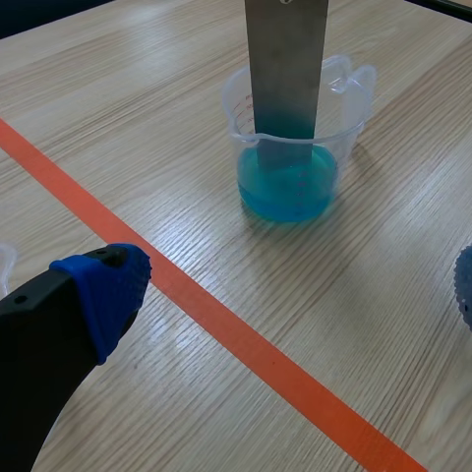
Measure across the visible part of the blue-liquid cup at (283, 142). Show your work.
Real size ≈ 8.0 cm
Endpoints: (234, 149), (358, 133)
Apparent size = √((358 - 234)² + (149 - 133)²) = 125 px
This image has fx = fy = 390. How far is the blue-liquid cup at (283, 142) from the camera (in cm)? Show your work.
Depth = focal length · real size / apparent size = 390 · 8.0 / 125 = 25.0 cm
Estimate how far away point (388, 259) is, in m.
0.28
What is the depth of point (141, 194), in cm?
30.5
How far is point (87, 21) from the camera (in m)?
0.47
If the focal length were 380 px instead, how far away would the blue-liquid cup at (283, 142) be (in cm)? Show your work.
Depth = focal length · real size / apparent size = 380 · 8.0 / 125 = 24.3 cm
